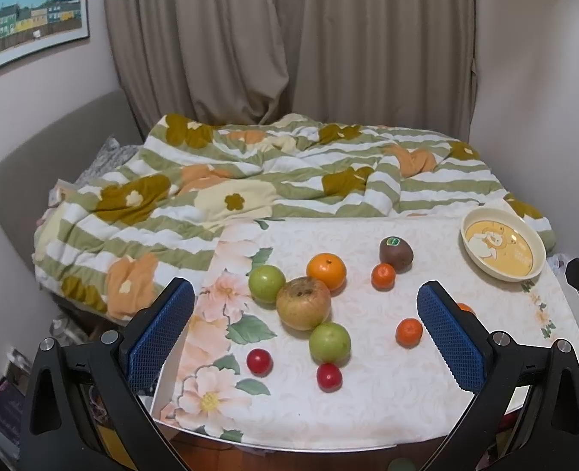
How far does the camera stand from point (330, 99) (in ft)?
4.588

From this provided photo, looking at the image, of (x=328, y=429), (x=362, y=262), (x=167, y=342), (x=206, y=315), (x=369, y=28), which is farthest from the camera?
(x=369, y=28)

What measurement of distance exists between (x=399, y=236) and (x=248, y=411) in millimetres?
384

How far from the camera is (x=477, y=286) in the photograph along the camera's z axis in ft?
1.155

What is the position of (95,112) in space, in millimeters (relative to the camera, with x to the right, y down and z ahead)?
(-1076, -621, 1033)

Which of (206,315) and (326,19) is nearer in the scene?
(206,315)

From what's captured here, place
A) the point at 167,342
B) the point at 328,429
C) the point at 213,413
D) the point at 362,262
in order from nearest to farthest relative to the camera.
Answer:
1. the point at 167,342
2. the point at 328,429
3. the point at 213,413
4. the point at 362,262

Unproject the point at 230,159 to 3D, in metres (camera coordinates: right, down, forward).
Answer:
(-0.244, -0.306, 1.039)

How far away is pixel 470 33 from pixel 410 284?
149.2 cm

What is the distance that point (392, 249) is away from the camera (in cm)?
39.2

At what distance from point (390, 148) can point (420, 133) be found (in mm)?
378

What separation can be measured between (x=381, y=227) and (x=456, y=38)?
4.566 feet

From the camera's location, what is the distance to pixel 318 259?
0.379 m

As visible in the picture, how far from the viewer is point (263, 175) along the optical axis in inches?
39.15

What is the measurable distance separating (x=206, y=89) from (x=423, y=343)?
148.6 cm

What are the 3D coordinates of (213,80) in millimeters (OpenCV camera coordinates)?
(-432, -834, 1225)

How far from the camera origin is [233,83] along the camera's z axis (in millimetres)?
1248

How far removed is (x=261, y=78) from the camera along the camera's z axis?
119.2cm

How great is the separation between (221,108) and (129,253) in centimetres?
98.5

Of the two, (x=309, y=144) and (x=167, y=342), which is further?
(x=309, y=144)

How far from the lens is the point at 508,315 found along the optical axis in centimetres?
29.8

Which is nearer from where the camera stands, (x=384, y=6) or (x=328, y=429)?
(x=328, y=429)

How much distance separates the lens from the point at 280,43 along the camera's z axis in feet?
3.505
